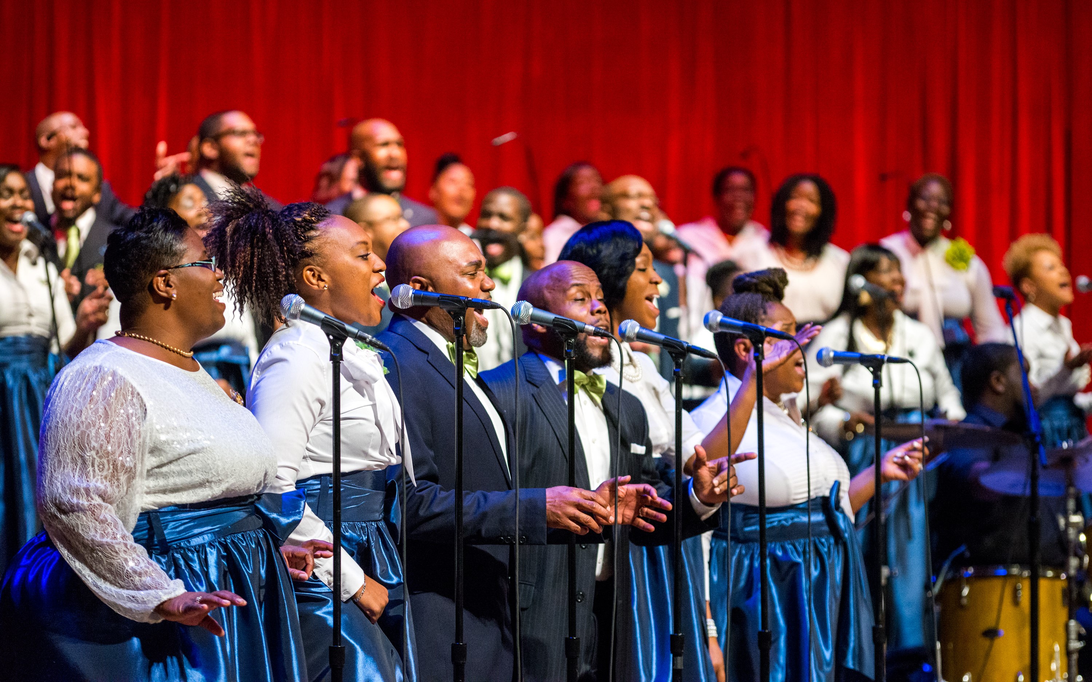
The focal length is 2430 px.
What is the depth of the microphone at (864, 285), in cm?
1207.8
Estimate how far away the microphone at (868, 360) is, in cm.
746.1
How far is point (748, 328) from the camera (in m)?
6.586
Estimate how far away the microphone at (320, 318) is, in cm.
492.6
